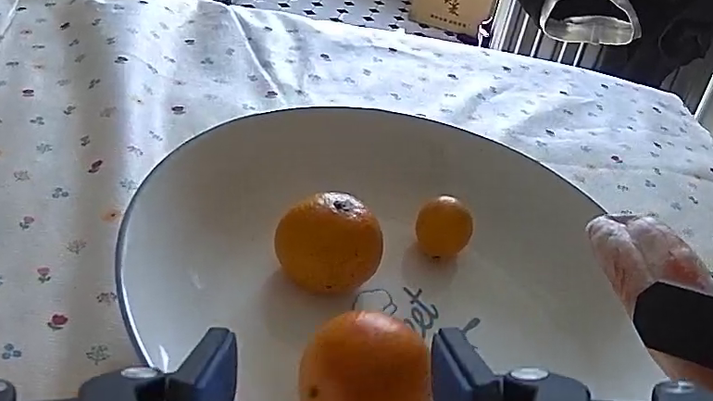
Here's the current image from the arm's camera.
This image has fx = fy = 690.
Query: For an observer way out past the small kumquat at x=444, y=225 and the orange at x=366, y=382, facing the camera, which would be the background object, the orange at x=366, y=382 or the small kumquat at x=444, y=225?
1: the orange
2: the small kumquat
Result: 1
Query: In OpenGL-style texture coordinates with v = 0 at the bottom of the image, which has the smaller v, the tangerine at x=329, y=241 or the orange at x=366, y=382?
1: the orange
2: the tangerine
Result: 1
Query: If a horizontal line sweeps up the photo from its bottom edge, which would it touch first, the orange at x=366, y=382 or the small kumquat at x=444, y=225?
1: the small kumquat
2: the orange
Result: 2
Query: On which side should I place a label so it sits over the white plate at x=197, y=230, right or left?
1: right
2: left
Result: 2
